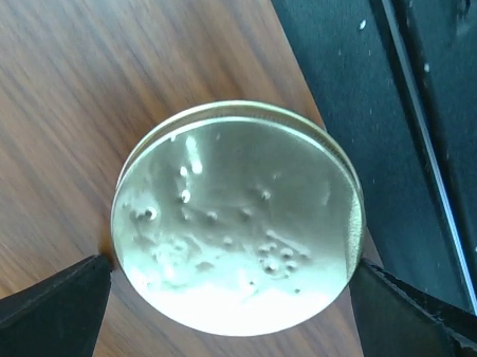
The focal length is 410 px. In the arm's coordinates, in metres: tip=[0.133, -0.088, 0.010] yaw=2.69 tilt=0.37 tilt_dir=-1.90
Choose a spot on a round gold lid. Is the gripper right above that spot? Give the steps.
Round gold lid: at (239, 221)
Spot straight below the gripper: (229, 265)
Error right in the picture ~ 0.005 m
Error up in the picture ~ 0.029 m
Picture right, in the arm's axes = (cos(yaw), sin(yaw)) = (cos(2.69), sin(2.69)) = (-0.900, 0.436)
Picture up, in the arm's axes = (-sin(yaw), cos(yaw)) = (-0.436, -0.900)
Move = error right * picture right + error up * picture up = 0.005 * (-0.900, 0.436) + 0.029 * (-0.436, -0.900) = (-0.017, -0.024) m
New position = tip + move = (0.133, -0.088) + (-0.017, -0.024) = (0.116, -0.112) m
Length of the move = sqrt((-0.017)**2 + (-0.024)**2) = 0.029 m
Lined up (within 0.02 m)? 0.029 >= 0.02, so no
